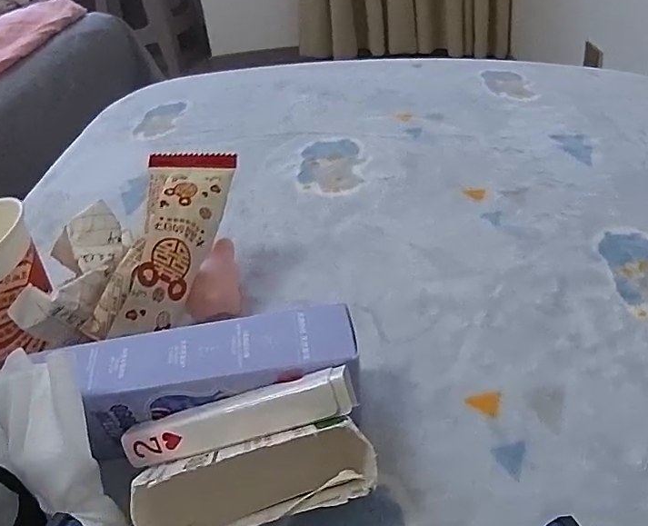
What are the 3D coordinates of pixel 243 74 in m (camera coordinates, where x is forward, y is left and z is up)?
(0.607, 0.089, 0.218)

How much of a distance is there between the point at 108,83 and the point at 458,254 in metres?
0.915

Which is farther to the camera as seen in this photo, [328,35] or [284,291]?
[328,35]

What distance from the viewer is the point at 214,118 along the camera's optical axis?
1.683ft

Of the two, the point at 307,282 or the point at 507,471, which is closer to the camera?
the point at 507,471

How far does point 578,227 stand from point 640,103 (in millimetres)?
277

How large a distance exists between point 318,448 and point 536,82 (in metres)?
0.490

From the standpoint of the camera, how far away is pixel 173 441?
0.197 meters

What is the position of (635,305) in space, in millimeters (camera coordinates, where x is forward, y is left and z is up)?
(274, -172, -17)

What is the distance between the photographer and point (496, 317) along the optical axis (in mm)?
276

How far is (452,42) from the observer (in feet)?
5.783

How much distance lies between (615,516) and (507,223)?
0.654ft

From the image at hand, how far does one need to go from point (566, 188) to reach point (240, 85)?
1.178 ft

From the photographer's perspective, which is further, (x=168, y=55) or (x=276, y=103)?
(x=168, y=55)

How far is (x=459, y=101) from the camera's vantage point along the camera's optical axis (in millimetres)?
497

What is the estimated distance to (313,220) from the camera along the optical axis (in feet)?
1.178

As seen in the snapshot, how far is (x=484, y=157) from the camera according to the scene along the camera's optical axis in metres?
0.408

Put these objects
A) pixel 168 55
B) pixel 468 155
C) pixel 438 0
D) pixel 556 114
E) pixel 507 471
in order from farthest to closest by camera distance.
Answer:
pixel 168 55 → pixel 438 0 → pixel 556 114 → pixel 468 155 → pixel 507 471

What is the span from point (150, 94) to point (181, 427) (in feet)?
1.650

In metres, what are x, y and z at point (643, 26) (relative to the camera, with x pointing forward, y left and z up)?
(0.847, -0.580, 0.464)

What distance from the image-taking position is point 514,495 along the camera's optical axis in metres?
0.198

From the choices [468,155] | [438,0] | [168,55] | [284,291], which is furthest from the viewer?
[168,55]

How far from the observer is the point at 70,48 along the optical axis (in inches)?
35.61
